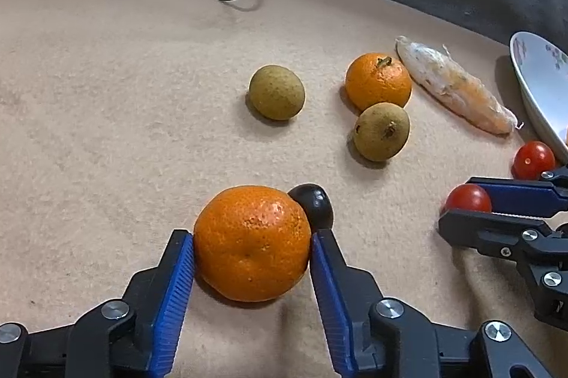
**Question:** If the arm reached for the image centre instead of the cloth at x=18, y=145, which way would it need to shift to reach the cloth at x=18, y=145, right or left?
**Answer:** left

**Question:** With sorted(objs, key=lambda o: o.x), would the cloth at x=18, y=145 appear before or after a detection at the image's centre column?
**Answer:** before

